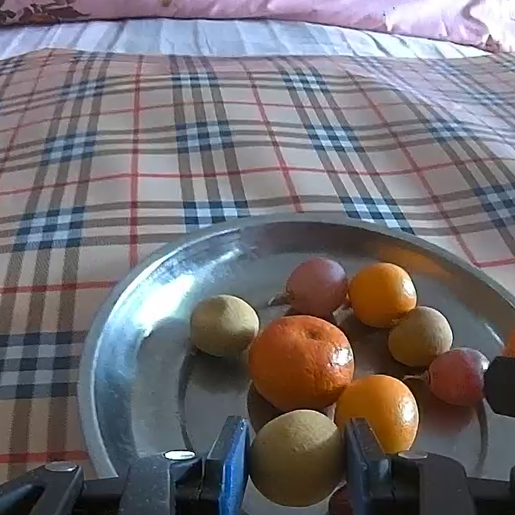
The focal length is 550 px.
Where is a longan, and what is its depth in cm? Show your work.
Position in the image: (296, 459)
Opposite edges: (296, 410), (296, 507)
Span in pixels = 507 - 410 = 97 px
Real span ~ 2.5 cm
Distance from the camera = focal length * real span / span in pixels = 550 * 2.5 / 97 = 14.2 cm
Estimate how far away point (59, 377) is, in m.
0.22
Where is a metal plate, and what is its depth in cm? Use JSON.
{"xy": [125, 362], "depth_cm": 21.9}
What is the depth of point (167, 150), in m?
0.37
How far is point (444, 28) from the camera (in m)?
0.82
